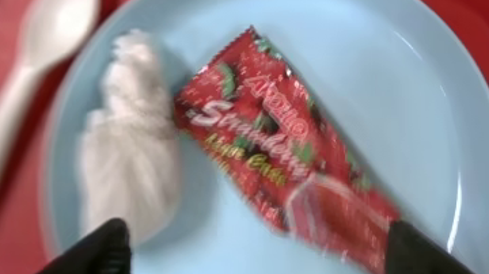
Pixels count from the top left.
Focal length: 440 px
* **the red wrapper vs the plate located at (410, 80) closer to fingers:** the red wrapper
